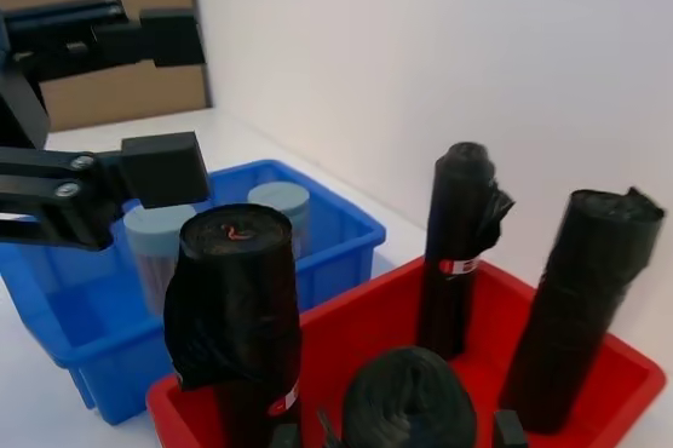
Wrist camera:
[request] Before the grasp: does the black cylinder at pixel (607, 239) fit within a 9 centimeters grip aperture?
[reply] Yes.
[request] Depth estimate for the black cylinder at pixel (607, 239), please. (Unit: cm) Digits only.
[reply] 23.2
